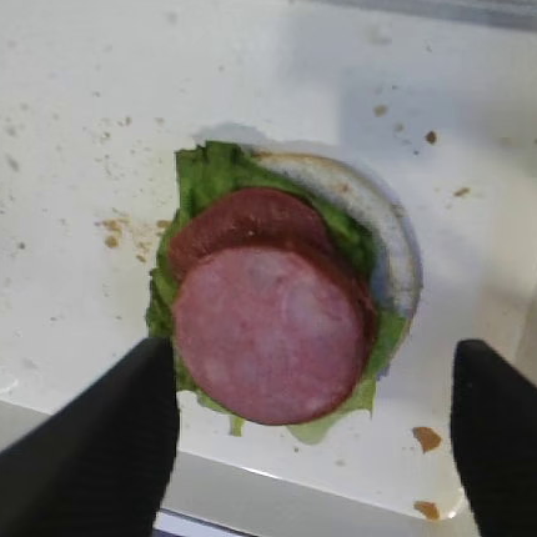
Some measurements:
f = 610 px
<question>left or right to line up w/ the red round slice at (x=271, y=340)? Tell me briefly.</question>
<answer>It's left for the red round slice at (x=271, y=340).</answer>
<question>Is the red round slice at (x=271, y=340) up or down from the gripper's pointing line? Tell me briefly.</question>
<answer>It's down.</answer>
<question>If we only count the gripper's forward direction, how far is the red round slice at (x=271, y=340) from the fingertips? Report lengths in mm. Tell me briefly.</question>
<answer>I'd say 65 mm.</answer>
